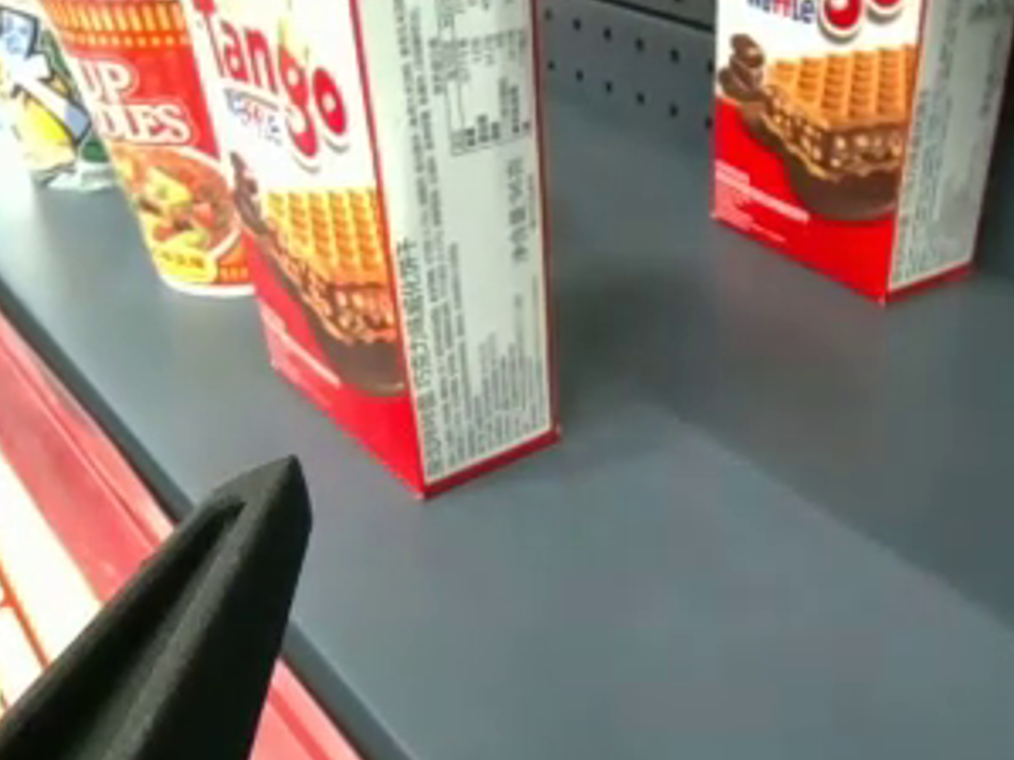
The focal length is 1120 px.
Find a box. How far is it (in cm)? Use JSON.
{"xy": [866, 5], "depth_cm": 32.3}
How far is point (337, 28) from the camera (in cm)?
21.4
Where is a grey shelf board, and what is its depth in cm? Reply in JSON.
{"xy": [754, 670], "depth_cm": 24.1}
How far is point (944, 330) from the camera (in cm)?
35.4
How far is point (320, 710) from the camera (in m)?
0.235
